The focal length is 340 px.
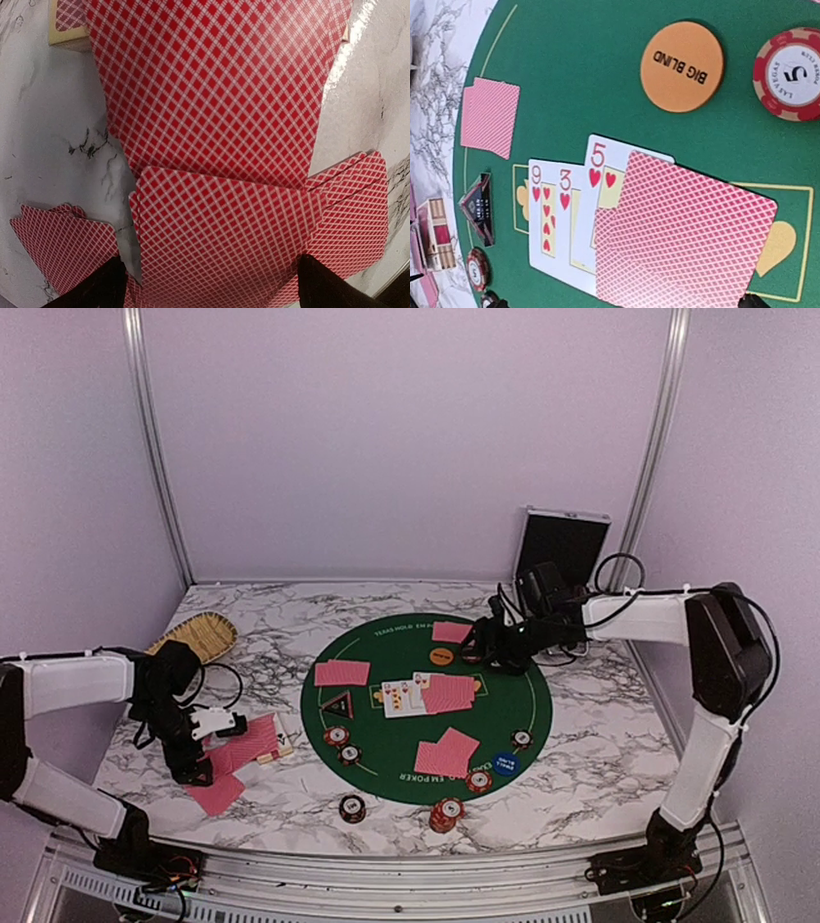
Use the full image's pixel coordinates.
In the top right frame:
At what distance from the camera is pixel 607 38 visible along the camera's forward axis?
0.206 meters

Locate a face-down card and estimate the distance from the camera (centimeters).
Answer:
(685, 240), 17.3 centimeters

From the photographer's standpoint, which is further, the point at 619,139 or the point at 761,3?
the point at 619,139

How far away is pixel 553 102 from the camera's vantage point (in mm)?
239

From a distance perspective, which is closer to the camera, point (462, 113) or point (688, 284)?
point (688, 284)

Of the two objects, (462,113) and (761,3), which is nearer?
(761,3)

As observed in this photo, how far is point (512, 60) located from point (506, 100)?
0.036 m

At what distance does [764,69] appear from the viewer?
136mm

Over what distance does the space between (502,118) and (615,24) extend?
0.140 meters

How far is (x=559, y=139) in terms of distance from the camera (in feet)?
0.771

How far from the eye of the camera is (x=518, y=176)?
26.8cm

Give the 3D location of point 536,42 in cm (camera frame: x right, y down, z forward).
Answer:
(-6.3, -8.9, 25.4)

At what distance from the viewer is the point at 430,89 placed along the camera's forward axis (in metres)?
0.424

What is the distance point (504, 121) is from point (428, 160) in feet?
0.736

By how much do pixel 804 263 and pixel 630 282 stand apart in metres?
0.104

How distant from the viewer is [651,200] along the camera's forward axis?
186 mm

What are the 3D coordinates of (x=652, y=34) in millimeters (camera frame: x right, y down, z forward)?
(22, -68, 184)

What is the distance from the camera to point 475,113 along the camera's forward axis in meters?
0.317

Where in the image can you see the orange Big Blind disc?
[681, 66]
